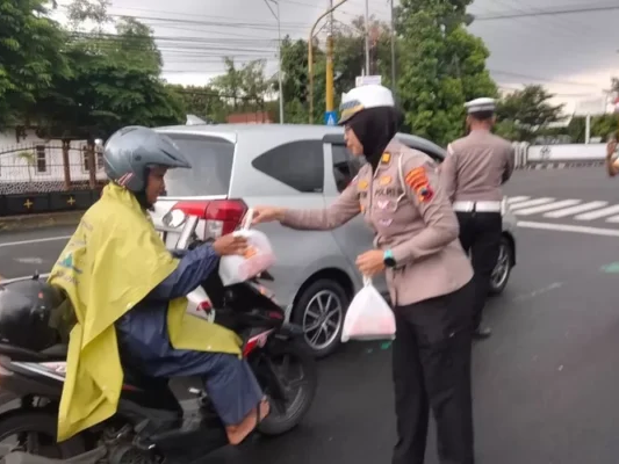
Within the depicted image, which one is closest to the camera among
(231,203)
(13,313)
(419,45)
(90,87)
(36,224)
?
(13,313)

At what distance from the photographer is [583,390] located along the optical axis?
4.77m

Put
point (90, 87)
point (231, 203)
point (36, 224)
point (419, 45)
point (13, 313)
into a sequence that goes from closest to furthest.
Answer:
point (13, 313)
point (231, 203)
point (36, 224)
point (90, 87)
point (419, 45)

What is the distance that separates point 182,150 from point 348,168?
1392 mm

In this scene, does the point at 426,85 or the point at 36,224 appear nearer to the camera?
the point at 36,224

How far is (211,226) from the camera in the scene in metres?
4.52

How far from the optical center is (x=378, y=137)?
2.97 m

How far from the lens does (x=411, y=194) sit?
9.53 feet

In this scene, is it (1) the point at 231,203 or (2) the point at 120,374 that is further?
(1) the point at 231,203

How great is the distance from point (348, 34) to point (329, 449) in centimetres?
3091

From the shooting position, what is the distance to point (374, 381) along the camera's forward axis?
500cm

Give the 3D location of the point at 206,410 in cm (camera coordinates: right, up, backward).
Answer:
(-49, -85, -333)

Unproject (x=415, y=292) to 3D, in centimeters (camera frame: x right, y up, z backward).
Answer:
(45, -26, -303)

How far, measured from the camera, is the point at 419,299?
3.02 meters

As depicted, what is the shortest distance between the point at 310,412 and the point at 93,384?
76.2 inches

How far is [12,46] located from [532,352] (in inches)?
558

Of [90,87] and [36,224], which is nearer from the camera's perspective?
[36,224]

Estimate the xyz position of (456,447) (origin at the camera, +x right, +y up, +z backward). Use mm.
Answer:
(656, -958, -3137)

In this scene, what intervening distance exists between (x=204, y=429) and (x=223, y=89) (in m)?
49.0

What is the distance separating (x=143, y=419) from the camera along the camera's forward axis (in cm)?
307

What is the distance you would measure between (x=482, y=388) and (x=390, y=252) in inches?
92.9

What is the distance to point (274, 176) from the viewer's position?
4.97m

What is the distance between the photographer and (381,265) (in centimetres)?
286
